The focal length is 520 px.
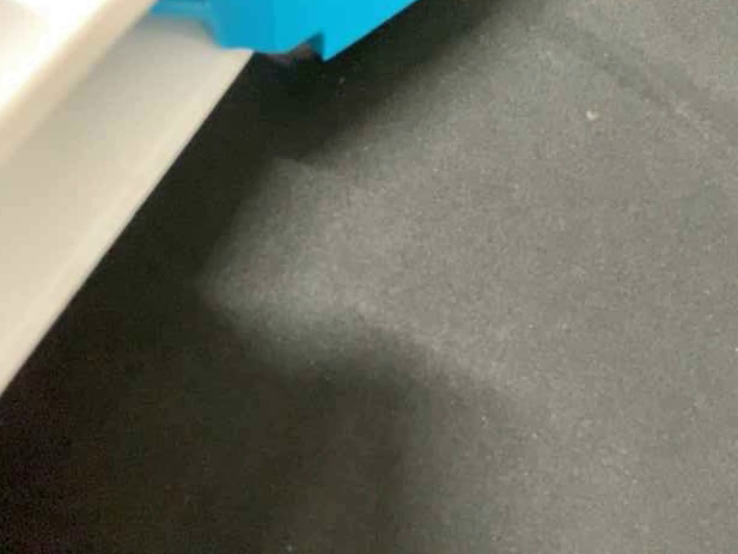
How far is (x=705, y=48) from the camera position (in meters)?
0.180

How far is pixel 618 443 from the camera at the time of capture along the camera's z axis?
129 millimetres

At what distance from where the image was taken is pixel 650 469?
0.422 ft

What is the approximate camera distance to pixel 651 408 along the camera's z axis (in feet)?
0.440

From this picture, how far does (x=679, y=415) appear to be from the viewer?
136 millimetres
